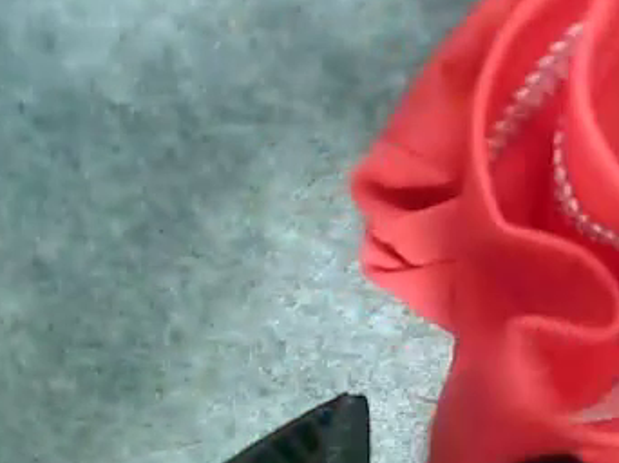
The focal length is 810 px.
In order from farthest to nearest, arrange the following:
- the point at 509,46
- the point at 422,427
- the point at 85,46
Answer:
the point at 422,427, the point at 85,46, the point at 509,46

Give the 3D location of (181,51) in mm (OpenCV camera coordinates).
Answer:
(-21, -31, 147)

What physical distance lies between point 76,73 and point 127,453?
88 millimetres

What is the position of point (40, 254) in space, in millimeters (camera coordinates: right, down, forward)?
(-52, 5, 170)

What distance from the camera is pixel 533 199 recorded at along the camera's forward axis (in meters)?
0.140

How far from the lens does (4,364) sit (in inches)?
7.26

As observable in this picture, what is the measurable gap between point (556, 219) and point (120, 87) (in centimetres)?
8.0

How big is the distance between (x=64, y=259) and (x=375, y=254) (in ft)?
0.207

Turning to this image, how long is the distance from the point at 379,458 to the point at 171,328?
5.5 centimetres

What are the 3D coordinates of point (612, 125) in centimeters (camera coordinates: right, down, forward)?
(5.3, -1.9, 14.0)

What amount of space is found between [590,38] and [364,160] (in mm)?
44

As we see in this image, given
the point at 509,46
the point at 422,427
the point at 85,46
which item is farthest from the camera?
the point at 422,427

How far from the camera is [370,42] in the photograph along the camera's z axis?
14.1cm

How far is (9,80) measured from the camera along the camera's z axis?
15.4cm

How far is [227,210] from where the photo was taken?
160mm

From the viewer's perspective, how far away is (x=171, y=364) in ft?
0.587

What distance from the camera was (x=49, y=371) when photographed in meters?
0.184

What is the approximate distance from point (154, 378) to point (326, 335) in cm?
4.0

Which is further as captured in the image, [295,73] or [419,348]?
[419,348]

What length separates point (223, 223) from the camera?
0.161m

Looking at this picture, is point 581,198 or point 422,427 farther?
point 422,427

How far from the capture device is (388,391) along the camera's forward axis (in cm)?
17.5

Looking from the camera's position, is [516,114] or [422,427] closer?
[516,114]
